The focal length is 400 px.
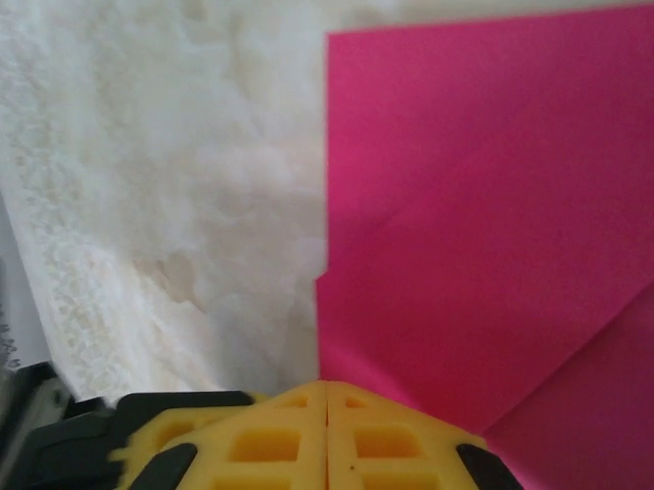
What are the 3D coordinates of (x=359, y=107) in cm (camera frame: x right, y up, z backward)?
(0.7, 3.1, -8.7)

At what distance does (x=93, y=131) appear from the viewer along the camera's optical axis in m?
0.21

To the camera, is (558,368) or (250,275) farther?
(250,275)

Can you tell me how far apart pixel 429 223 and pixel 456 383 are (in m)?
0.04

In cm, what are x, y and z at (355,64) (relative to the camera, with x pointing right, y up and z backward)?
(0.6, 3.9, -8.5)

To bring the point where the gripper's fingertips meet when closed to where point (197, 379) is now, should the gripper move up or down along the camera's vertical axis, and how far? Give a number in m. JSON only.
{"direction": "down", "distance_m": 0.028}

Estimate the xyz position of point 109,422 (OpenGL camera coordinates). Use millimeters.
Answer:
(-61, -49, -112)

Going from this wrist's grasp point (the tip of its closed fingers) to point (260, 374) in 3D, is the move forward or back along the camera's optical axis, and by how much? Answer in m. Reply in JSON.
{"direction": "forward", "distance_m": 0.056}

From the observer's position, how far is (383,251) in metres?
0.09

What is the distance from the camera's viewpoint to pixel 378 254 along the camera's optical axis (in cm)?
9.4

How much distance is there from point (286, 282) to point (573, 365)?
0.254ft

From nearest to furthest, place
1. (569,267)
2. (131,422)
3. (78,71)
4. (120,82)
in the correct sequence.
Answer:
(569,267) < (131,422) < (120,82) < (78,71)

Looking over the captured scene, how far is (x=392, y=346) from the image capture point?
3.85 inches

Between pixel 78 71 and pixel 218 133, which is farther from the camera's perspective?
pixel 78 71

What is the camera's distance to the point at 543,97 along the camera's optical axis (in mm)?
63

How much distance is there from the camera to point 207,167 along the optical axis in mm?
138

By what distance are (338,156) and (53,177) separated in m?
0.29

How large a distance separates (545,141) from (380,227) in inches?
1.49

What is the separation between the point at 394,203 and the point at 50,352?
64.3 centimetres

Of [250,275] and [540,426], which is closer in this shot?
[540,426]

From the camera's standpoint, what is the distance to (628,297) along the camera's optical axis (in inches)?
2.42

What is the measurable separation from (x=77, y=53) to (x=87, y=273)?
161 mm

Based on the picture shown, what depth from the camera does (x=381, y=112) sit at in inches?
3.29

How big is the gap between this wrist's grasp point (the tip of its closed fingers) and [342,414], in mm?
21

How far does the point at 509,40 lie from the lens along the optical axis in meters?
0.06

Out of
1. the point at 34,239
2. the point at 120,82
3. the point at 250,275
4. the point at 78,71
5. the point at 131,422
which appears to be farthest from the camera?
the point at 34,239

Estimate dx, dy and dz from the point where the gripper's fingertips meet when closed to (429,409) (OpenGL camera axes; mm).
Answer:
(23, -2, -1)
